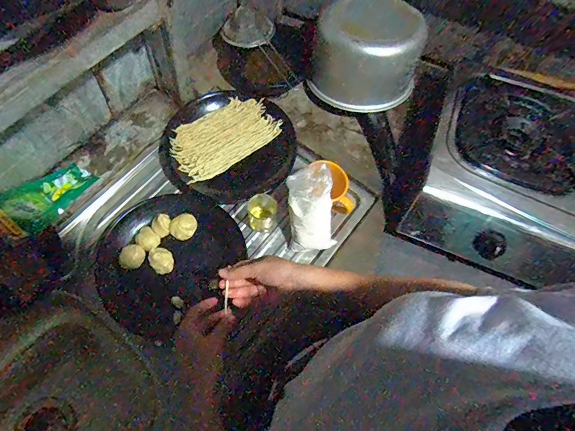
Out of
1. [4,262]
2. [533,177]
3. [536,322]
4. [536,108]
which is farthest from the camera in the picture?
[533,177]

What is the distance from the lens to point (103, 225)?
64.3cm

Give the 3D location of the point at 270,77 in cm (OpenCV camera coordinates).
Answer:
(-3.8, -29.4, 77.4)

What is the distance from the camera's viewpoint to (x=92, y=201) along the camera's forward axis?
25.41 inches

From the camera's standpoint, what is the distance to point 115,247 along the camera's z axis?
0.602 m

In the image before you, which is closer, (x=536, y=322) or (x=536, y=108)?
(x=536, y=322)

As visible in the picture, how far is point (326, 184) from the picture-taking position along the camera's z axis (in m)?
0.606

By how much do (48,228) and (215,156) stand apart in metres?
0.322

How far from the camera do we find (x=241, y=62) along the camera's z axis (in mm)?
768

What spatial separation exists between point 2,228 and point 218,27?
56.3cm

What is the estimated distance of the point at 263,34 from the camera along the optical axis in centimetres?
77.8

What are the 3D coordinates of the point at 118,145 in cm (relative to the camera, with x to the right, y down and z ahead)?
(-33.8, -14.1, 69.8)

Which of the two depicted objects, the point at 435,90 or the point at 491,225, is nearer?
the point at 491,225

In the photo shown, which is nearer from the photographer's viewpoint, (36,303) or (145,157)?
(36,303)

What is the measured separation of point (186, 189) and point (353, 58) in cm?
41.9

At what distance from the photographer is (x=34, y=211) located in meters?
0.574

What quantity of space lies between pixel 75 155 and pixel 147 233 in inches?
8.68

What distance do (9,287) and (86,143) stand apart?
11.54 inches

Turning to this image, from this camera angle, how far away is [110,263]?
59.7 cm

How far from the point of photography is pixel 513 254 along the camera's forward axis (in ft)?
2.110

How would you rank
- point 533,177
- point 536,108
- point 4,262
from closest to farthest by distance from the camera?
1. point 4,262
2. point 536,108
3. point 533,177

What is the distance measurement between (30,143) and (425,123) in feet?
2.391

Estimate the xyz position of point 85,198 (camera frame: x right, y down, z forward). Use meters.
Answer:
(-0.374, -0.032, 0.639)
